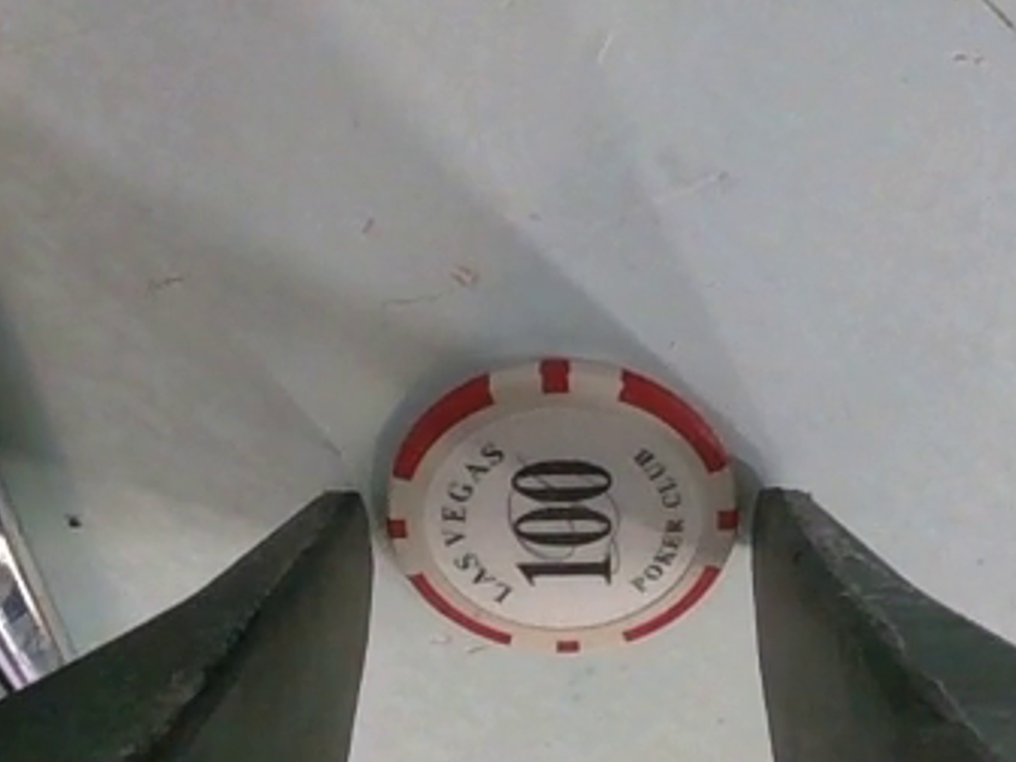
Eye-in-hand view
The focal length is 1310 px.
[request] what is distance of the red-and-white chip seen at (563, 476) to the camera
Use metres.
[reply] 0.145 m
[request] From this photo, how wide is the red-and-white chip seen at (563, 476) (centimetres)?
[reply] 4.0 cm
